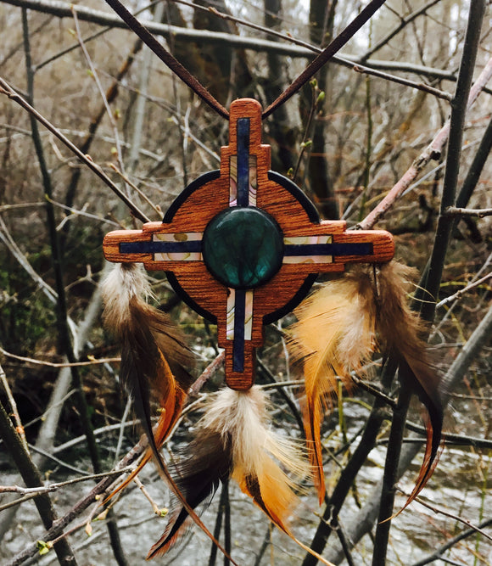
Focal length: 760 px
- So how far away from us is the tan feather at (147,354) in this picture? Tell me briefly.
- Estimated at 0.210 m.
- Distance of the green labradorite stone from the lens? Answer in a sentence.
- The green labradorite stone sits about 0.190 m away.
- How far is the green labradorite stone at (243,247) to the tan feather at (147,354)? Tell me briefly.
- Roughly 0.044 m in a straight line.
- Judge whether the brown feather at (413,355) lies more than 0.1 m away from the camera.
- yep
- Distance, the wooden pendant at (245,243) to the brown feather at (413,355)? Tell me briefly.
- About 0.053 m apart.
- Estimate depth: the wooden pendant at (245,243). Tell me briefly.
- Close to 0.190 m.
